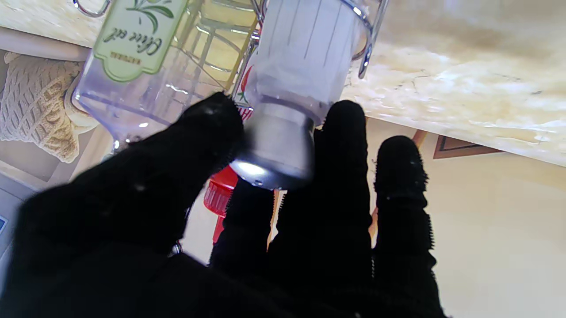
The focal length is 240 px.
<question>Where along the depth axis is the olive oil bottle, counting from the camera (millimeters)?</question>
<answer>89</answer>
